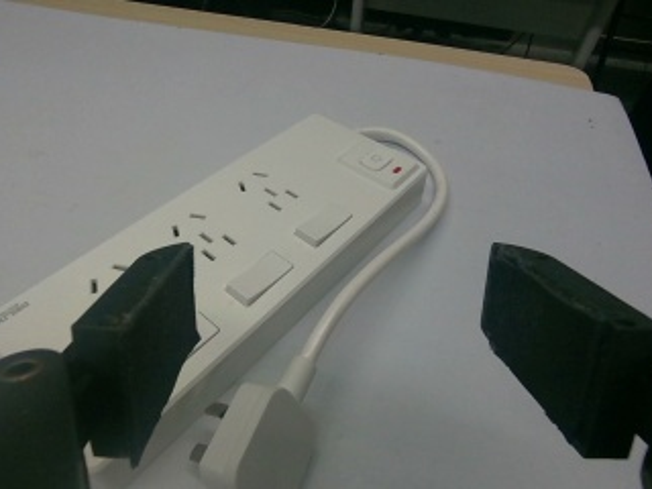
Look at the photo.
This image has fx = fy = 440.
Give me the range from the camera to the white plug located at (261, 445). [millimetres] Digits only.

138

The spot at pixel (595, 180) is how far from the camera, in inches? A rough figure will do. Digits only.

12

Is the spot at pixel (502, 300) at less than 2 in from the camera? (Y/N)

N

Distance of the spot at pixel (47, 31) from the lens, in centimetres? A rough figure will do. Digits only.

41

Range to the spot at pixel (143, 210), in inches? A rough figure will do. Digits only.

10

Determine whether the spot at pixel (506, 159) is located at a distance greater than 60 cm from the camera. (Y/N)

N

